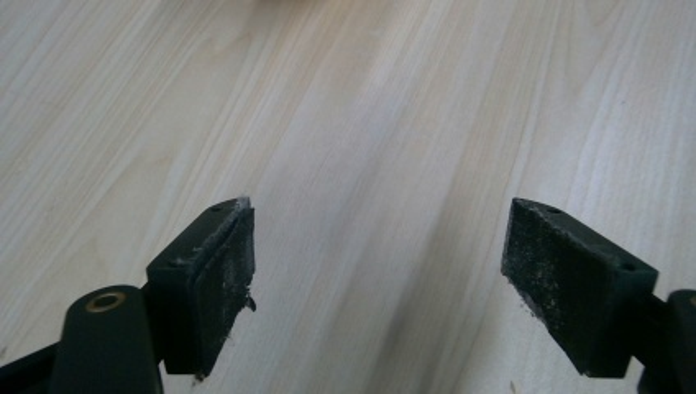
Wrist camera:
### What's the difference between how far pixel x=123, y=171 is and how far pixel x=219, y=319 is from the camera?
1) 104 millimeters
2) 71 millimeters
1

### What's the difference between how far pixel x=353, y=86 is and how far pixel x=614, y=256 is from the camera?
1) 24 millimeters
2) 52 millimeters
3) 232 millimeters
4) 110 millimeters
4

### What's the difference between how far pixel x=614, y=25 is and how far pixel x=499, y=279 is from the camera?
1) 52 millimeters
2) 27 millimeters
2

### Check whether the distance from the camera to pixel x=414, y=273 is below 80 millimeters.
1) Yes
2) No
2

